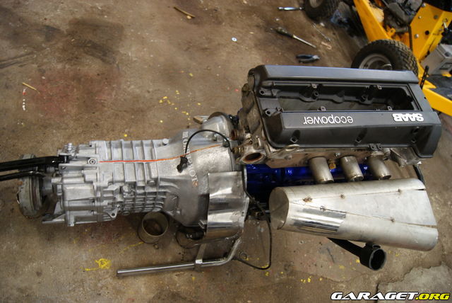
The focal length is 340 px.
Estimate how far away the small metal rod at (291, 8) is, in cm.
240.6
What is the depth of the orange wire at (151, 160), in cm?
103.2
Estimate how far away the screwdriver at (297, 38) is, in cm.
199.3
